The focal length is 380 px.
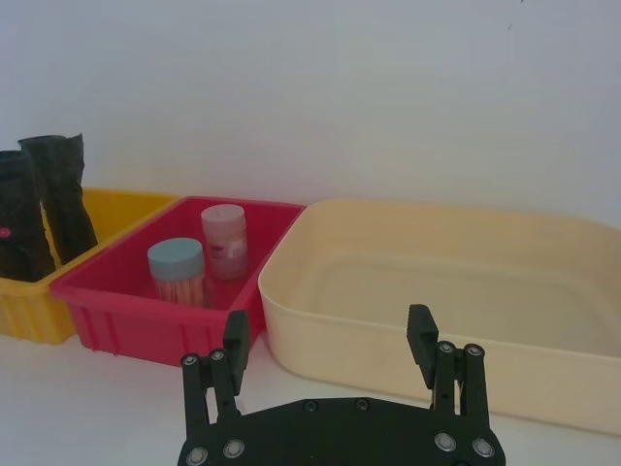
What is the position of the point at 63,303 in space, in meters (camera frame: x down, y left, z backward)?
(0.065, 0.231, -0.351)

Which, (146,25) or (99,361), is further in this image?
(146,25)

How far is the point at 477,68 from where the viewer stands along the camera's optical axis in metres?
0.413

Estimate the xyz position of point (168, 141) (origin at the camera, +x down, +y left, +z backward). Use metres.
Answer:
(-0.138, 0.216, -0.570)

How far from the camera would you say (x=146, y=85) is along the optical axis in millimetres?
546

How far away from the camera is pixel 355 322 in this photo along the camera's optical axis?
27.2 centimetres

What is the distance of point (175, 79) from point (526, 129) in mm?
454

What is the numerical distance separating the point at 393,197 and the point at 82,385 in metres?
0.395

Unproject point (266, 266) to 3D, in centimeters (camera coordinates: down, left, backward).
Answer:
(3.0, 4.1, -34.0)

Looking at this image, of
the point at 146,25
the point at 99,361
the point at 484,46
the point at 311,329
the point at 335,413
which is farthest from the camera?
the point at 146,25

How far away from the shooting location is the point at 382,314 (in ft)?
1.311

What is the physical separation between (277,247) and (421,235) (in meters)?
0.201

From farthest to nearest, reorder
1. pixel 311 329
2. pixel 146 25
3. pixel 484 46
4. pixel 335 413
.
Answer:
pixel 146 25 > pixel 484 46 > pixel 311 329 > pixel 335 413

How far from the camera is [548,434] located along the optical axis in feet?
0.888

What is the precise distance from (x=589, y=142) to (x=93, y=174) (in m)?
0.710

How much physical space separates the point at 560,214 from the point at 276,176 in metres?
0.367

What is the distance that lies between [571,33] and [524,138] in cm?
10.7

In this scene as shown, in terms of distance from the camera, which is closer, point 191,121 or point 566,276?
point 566,276

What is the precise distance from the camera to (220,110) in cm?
52.7

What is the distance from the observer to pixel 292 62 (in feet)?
1.538

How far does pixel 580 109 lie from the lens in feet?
1.316

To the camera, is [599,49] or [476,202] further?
[476,202]

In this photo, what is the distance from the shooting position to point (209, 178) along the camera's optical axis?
1.909 ft
